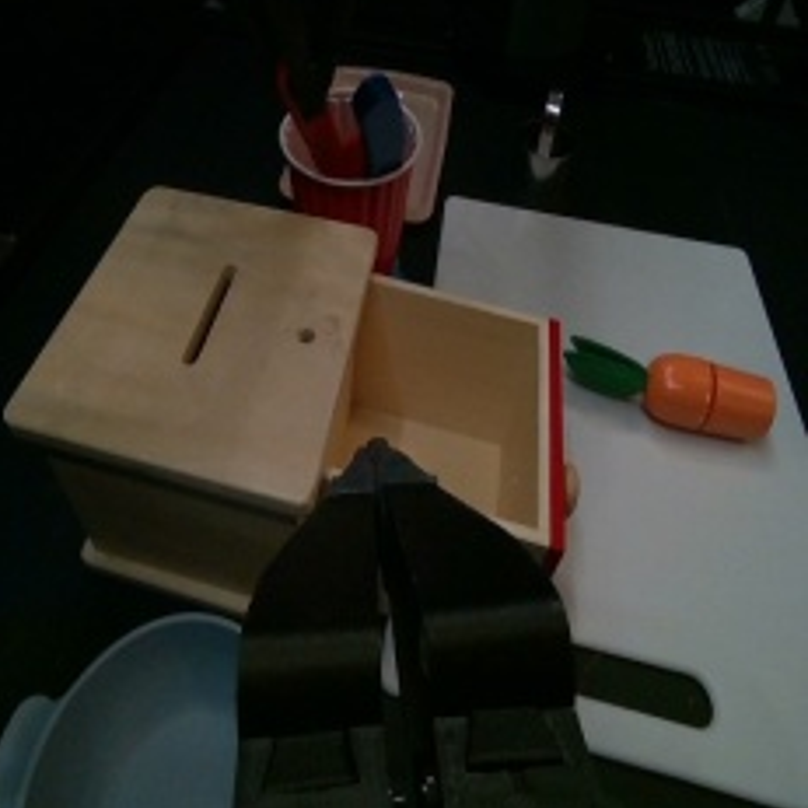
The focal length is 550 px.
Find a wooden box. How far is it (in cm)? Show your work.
Pixel: (197, 397)
Edge pixels: (33, 367), (562, 473)
Size in pixels = √((562 - 33)² + (473 - 367)²) = 540 px
Actual size ≈ 25.6 cm
Depth = focal length · actual size / size in pixels = 550 · 25.6 / 540 = 26.1 cm
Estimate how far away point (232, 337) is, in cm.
27.7
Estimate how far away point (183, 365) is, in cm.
26.7
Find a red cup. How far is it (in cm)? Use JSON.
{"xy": [379, 201], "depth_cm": 34.0}
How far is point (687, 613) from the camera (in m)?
0.318
